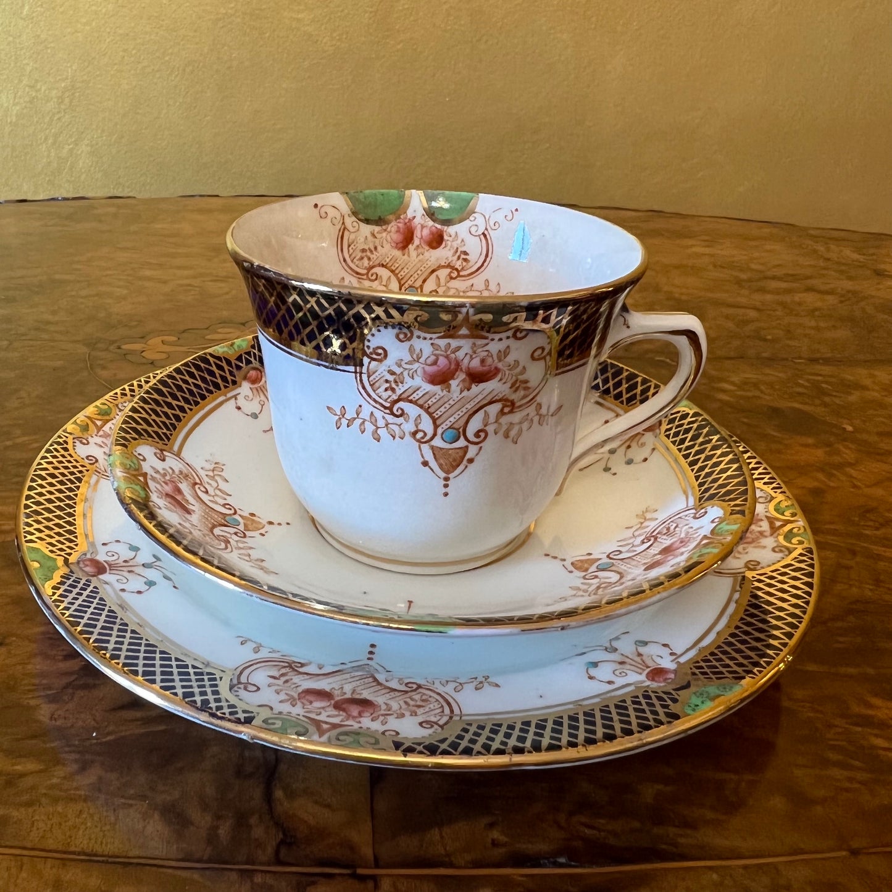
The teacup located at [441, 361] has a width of 4 inches.
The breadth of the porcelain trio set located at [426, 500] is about 7 inches.
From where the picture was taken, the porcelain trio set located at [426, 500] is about 10 inches away.
